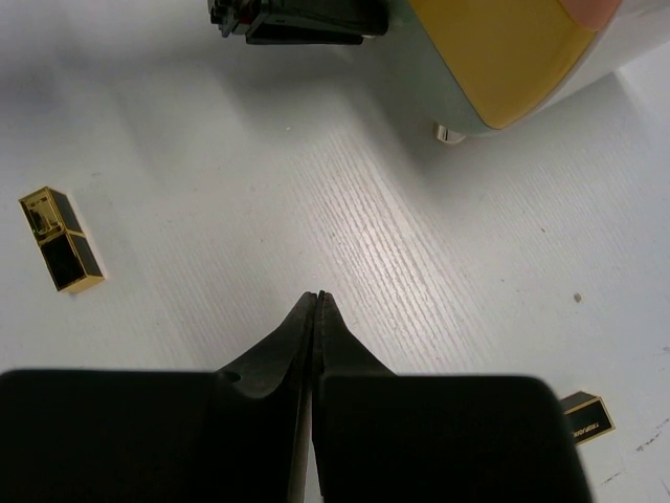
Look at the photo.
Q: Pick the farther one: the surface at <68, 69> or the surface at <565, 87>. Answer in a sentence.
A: Between the surface at <68, 69> and the surface at <565, 87>, the more distant from the lens is the surface at <68, 69>.
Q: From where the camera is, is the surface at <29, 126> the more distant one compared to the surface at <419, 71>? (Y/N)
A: Y.
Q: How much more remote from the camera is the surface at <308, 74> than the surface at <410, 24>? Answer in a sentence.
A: The range offset of the surface at <308, 74> beyond the surface at <410, 24> is 8.8 cm.
